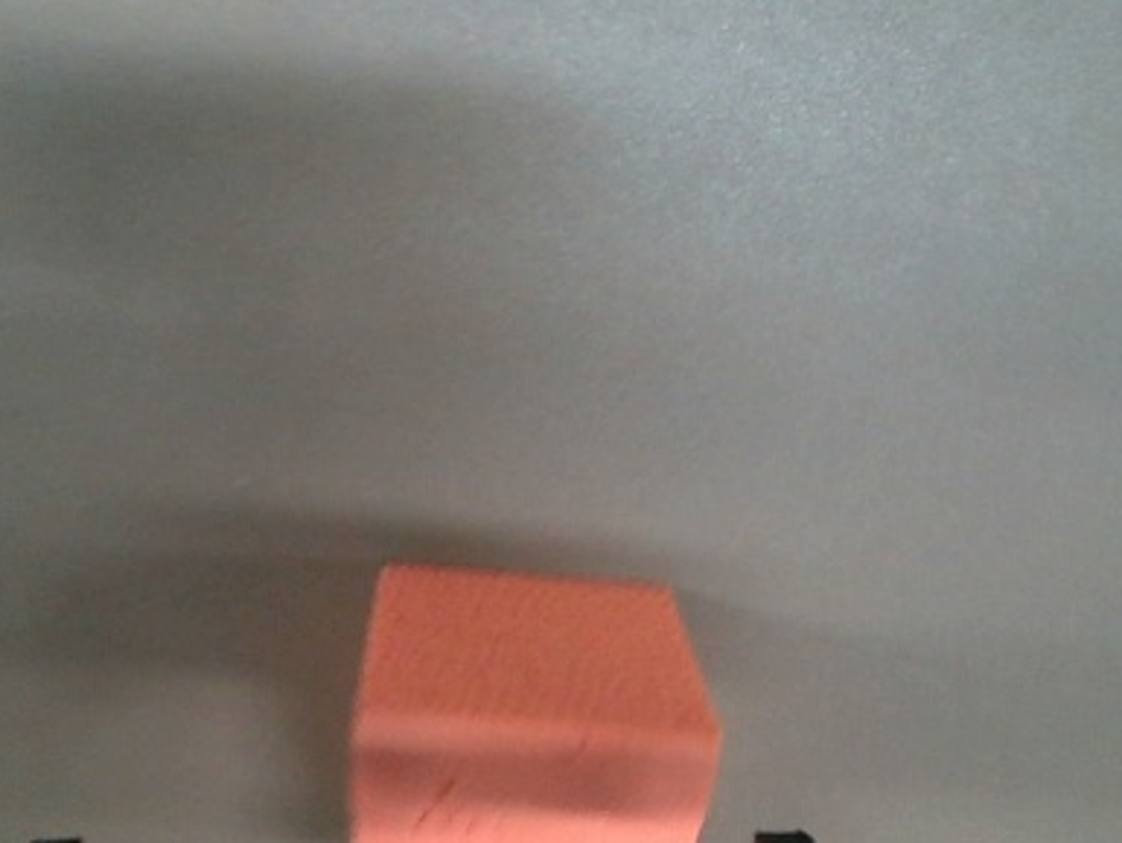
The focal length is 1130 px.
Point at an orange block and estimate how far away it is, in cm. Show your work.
Pixel: (534, 733)
Edges: (350, 793), (701, 821)
Span in the image = sqrt((701 - 350)^2 + (821 - 793)^2) = 352 px
Physical span: about 5.5 cm
Distance from the camera = focal length * physical span / span in the image = 1130 * 5.5 / 352 = 17.7 cm
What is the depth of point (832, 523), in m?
0.227
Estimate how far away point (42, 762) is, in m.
0.240
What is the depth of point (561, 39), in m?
0.200
